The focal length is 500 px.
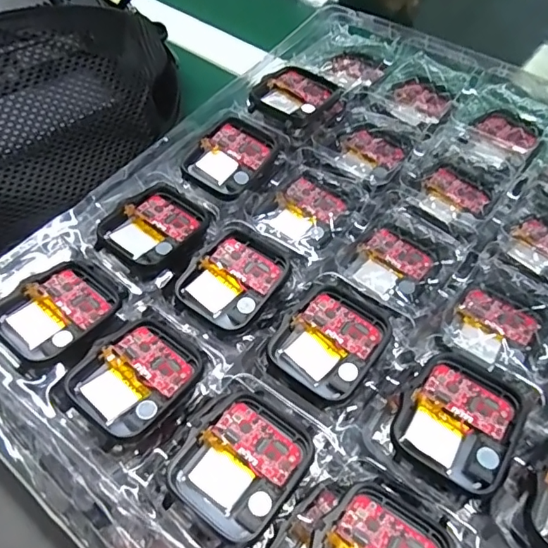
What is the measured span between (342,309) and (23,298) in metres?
0.131

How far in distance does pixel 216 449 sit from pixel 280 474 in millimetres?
24

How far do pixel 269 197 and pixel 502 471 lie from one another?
154mm

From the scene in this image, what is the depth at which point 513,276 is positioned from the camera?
0.707 ft

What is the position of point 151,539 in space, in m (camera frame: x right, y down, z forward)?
(-0.042, 0.092, 0.171)

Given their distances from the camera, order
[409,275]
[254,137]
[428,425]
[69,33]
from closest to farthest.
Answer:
[428,425], [409,275], [254,137], [69,33]

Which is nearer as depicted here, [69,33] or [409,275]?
[409,275]

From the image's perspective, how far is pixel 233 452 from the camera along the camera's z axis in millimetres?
168

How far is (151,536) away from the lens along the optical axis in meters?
0.170

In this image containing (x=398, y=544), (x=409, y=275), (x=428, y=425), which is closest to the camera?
(x=398, y=544)

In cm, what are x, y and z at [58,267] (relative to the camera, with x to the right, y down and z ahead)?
(-9.1, -0.3, 21.0)

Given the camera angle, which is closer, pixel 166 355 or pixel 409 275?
pixel 166 355

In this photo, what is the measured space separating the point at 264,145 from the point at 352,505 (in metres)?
0.171

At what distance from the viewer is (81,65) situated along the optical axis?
0.967 feet

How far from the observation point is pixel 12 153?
0.284 m

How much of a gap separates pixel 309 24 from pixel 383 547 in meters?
0.295

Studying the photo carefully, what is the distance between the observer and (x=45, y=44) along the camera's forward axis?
278mm

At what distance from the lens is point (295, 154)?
0.832 feet

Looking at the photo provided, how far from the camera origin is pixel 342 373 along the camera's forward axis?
18.6 centimetres

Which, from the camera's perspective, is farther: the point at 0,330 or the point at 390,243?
the point at 390,243

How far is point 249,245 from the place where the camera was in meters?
0.220

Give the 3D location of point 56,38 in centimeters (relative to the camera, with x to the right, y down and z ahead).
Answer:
(-12.4, -13.3, 28.1)

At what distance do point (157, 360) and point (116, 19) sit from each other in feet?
0.812
